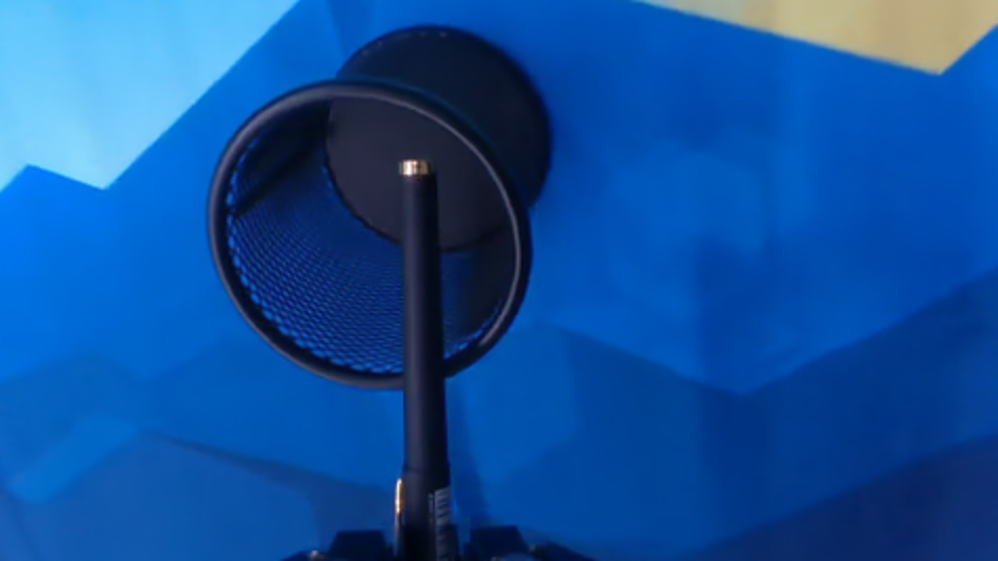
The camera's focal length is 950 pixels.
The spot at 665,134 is 0.0 inches above the table.
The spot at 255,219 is 2.9 inches above the table.
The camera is 12.8 inches above the table.
